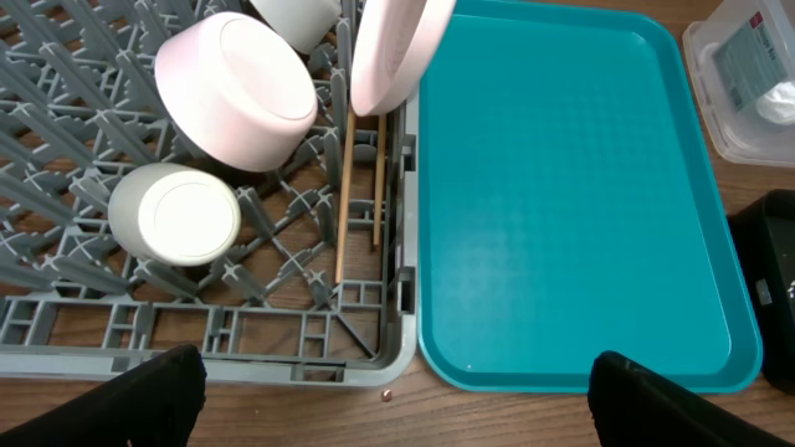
The teal tray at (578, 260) is located 12.6 inches from the end effector's fingertips.
